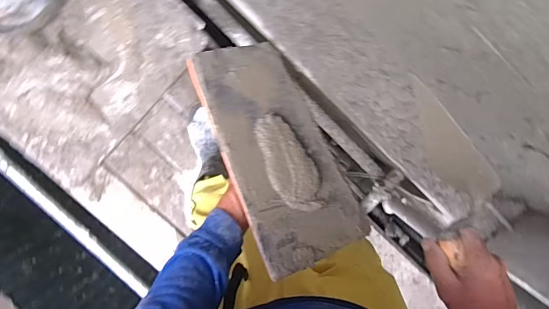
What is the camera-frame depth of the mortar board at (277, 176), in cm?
52.8
